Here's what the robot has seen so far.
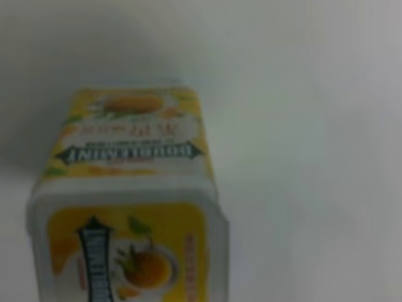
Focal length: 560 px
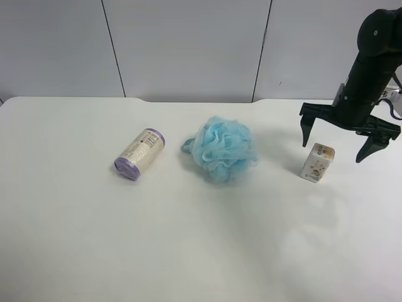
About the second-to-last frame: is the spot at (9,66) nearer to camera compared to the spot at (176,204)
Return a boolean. False
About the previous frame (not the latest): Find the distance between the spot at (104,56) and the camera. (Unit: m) 0.192 meters
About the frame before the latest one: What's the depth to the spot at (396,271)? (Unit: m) 0.235 meters
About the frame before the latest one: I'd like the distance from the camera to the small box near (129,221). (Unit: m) 0.126 meters
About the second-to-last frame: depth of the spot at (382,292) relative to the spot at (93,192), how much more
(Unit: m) 0.115 meters
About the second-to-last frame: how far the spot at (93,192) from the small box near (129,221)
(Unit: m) 0.010 meters
